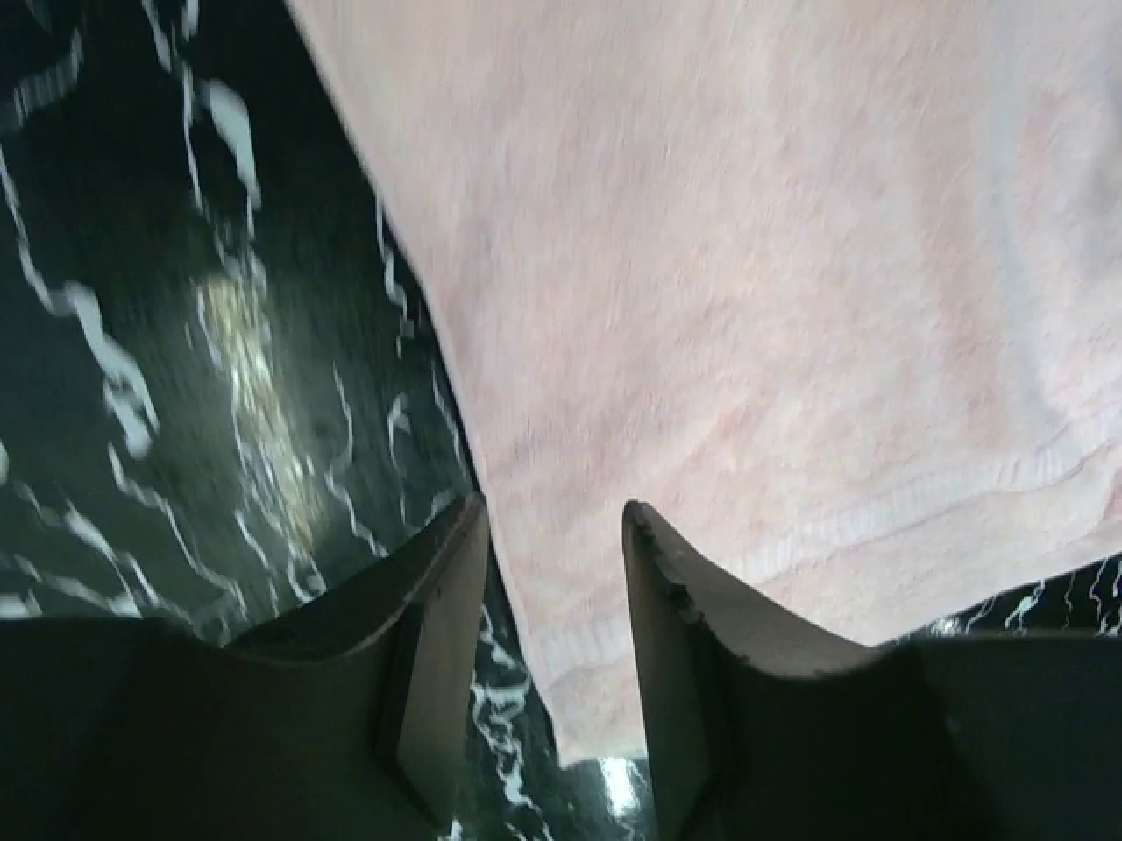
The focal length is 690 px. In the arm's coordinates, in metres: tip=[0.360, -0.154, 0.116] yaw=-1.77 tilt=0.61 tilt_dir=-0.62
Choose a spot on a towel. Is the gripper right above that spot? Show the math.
Towel: at (768, 267)
Spot straight below the gripper: (479, 394)
Gap right in the image ≈ 0.111 m
Gap up in the image ≈ 0.044 m
Image right, in the arm's axes = (cos(yaw), sin(yaw)) = (cos(-1.77), sin(-1.77)) = (-0.198, -0.980)
Image up, in the arm's axes = (-sin(yaw), cos(yaw)) = (0.980, -0.198)
Move = gap right × image right + gap up × image up = 0.111 × (-0.198, -0.980) + 0.044 × (0.980, -0.198) = (0.021, -0.117) m
Goal = tip + move = (0.360, -0.154) + (0.021, -0.117) = (0.381, -0.271) m
Length of the move = √(0.021² + (-0.117)²) = 0.119 m
Lined up (within 0.02 m)? 0.119 ≥ 0.02, so no
